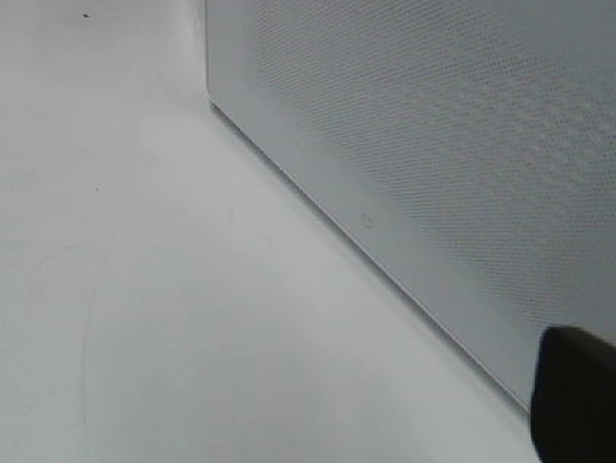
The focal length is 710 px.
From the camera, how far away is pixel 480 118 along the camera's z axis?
0.329 m

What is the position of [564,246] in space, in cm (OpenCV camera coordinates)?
(11.1, 0.6, 32.2)

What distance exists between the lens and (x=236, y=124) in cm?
53.1

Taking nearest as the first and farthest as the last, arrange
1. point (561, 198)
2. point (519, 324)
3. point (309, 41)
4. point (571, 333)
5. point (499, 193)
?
1. point (571, 333)
2. point (561, 198)
3. point (499, 193)
4. point (519, 324)
5. point (309, 41)

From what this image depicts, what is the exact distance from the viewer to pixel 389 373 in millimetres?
411

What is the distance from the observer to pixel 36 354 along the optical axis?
40.0 cm

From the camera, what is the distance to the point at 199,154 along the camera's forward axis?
51.8 centimetres

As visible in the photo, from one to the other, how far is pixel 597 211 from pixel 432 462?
0.159 meters

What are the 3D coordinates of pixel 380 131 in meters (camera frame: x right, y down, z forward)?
(0.039, -0.054, 0.394)

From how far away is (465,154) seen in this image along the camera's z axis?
347mm

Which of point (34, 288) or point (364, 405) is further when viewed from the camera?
point (34, 288)

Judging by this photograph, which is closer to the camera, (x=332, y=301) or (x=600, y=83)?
(x=600, y=83)

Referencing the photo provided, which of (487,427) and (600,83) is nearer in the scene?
(600,83)

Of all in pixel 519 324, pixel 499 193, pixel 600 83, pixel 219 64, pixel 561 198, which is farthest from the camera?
pixel 219 64

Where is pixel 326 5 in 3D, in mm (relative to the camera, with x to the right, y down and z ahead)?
(10, -120, 383)

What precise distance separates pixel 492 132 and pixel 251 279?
0.183 metres

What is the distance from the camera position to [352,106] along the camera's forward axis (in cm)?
40.3

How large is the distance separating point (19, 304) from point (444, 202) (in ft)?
0.834

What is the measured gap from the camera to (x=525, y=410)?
1.321ft

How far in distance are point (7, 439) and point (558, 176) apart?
0.297 metres

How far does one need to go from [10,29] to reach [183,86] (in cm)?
17.0

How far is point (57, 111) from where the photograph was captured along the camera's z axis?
53.8 cm

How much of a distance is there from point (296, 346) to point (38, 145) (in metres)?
0.248
